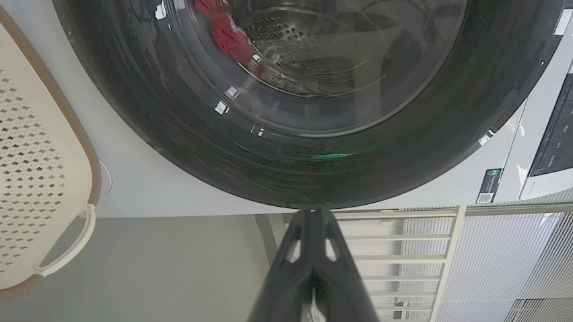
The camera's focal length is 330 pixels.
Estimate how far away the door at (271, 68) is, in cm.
34.8
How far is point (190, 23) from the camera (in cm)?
38.0
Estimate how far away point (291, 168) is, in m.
0.44
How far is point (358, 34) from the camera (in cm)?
40.2
